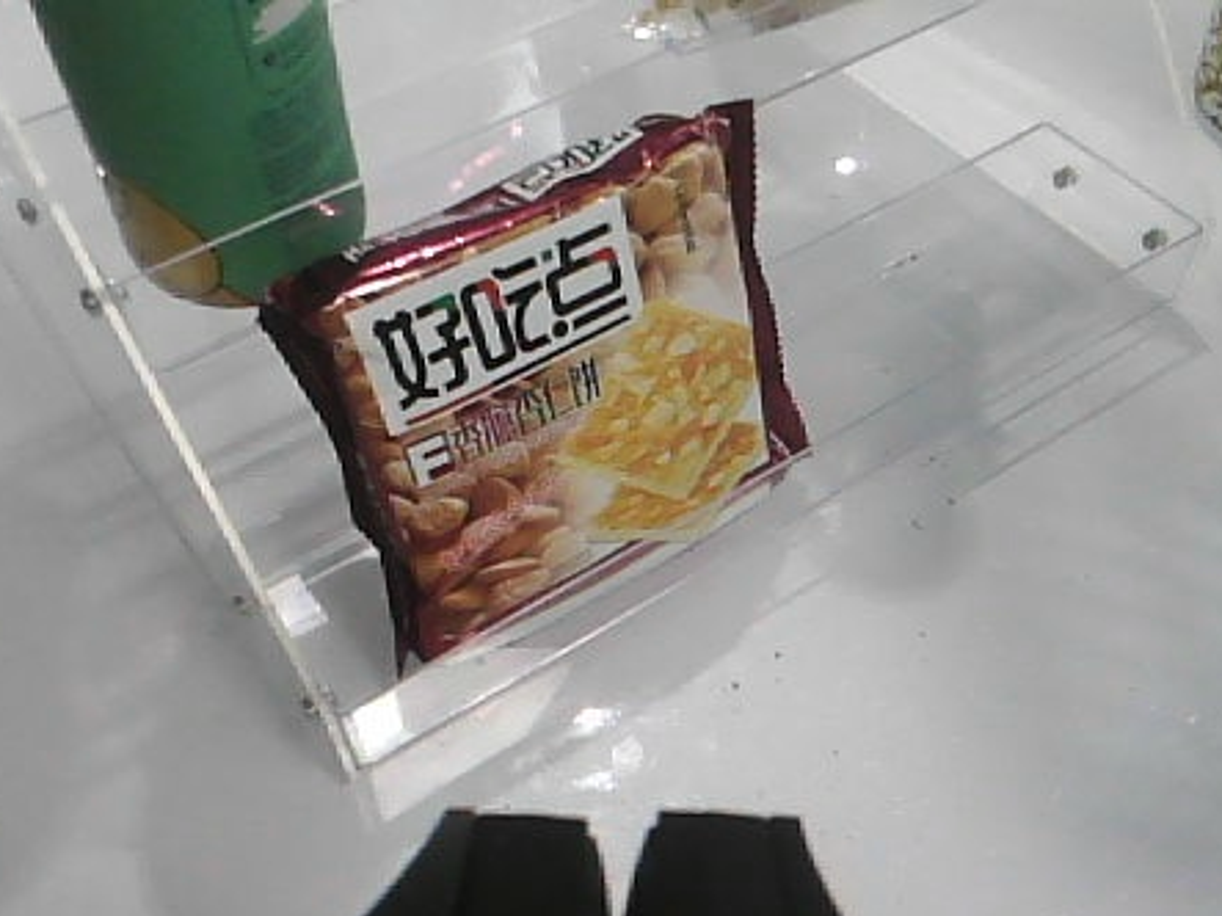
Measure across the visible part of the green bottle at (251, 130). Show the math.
Real size ≈ 6.1 cm
Edge pixels: (98, 161), (344, 112)
Apparent size = √((344 − 98)² + (161 − 112)²) = 251 px
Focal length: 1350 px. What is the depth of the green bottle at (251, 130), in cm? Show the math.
Distance = focal length × real size ÷ apparent size = 1350 × 6.1 ÷ 251 = 32.8 cm
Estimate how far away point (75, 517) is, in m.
0.454
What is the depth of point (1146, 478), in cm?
45.3
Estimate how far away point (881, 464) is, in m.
0.459
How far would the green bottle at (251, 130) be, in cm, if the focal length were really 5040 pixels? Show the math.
Distance = focal length × real size ÷ apparent size = 5040 × 6.1 ÷ 251 = 122.5 cm
